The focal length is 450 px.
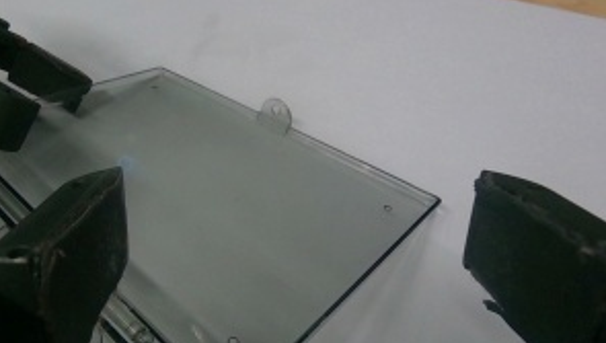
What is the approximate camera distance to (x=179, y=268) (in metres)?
0.177

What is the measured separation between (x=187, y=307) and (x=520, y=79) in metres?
0.206

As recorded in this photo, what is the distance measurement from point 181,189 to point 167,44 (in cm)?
13.8

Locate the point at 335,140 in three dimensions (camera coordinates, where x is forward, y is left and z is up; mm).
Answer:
(225, -16, 15)

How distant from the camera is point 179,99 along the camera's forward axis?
0.254 m

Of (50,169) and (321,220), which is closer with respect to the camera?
(321,220)

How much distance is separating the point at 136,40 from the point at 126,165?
126 millimetres

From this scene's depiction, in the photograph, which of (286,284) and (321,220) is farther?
(321,220)

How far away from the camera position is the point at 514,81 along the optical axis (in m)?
0.249

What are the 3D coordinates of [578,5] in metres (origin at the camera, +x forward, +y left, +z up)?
(0.331, -0.188, 0.115)

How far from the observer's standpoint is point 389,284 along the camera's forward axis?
0.171 metres

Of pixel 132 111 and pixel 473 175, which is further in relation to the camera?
pixel 132 111

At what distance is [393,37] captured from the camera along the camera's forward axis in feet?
0.936

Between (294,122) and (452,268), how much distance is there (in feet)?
0.348

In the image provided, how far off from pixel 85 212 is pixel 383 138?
0.171m

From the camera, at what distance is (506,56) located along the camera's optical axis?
10.44 inches

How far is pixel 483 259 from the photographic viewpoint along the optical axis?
0.091m

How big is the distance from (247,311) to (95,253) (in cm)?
9.8

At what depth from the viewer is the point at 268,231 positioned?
188mm

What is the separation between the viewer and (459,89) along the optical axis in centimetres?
24.7

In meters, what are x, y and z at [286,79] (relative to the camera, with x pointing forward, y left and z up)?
(0.261, 0.010, 0.054)

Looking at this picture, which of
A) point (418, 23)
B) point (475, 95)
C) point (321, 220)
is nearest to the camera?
point (321, 220)

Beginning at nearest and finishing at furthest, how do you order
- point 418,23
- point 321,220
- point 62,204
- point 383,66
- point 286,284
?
point 62,204 < point 286,284 < point 321,220 < point 383,66 < point 418,23
